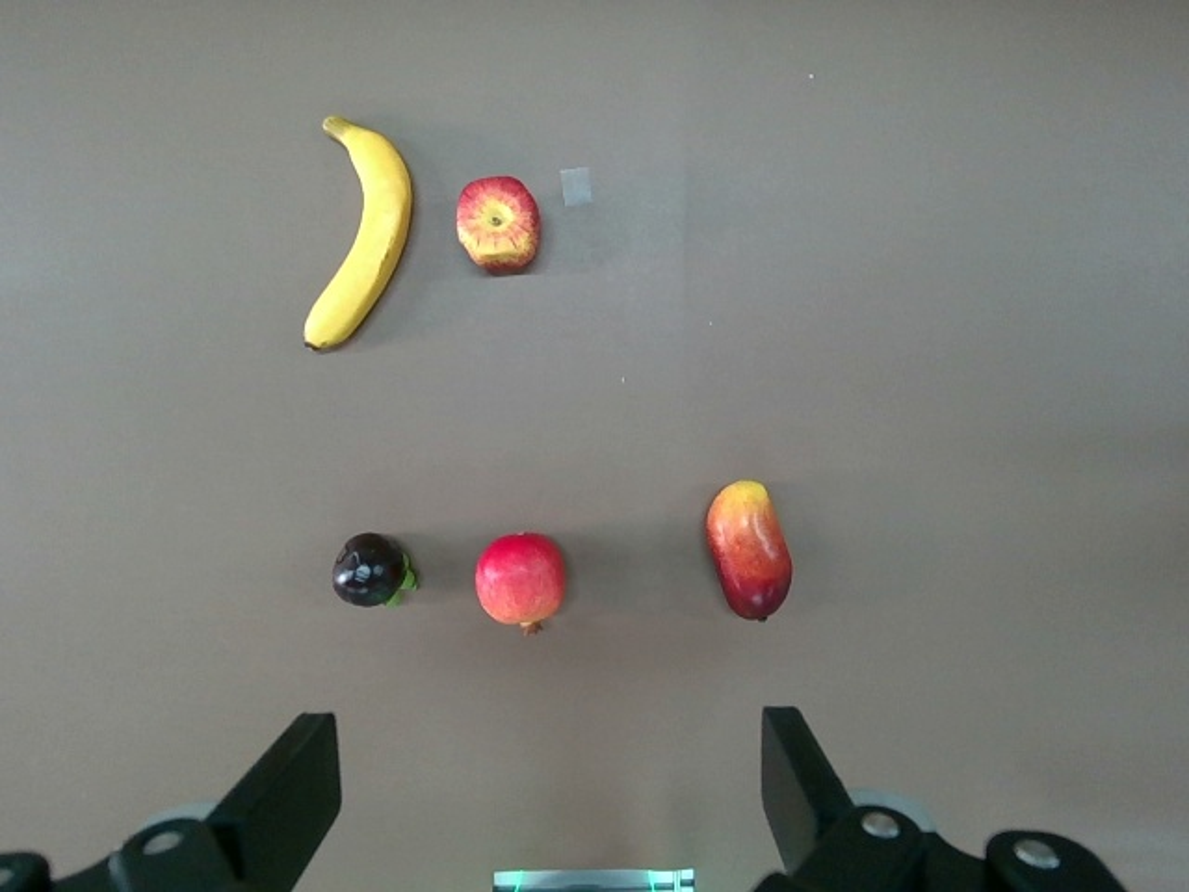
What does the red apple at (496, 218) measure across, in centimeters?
roughly 6.5 cm
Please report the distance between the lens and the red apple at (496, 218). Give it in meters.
The depth is 0.567 m.
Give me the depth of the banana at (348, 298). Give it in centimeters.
That's 59.1 cm.
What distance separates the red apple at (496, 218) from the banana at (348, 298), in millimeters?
Around 141 mm, point to point.
